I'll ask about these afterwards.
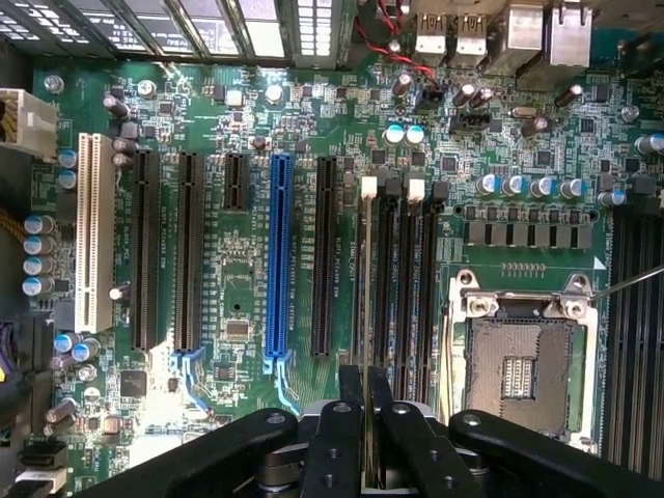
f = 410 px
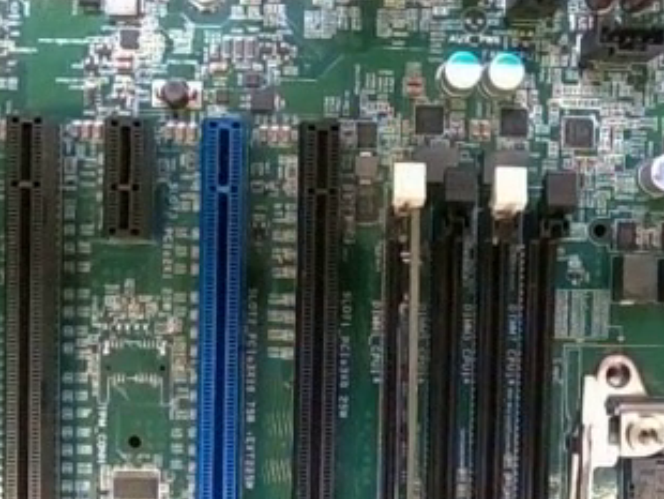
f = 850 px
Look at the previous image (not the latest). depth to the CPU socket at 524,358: 194 millimeters
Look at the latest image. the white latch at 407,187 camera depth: 170 millimeters
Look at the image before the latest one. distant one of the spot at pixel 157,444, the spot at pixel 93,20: The spot at pixel 157,444
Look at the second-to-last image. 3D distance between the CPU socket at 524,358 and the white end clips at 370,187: 111 millimeters
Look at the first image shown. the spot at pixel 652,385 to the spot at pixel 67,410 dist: 277 millimeters
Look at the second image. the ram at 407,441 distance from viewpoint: 181 millimeters
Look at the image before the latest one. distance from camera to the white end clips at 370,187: 173 millimeters
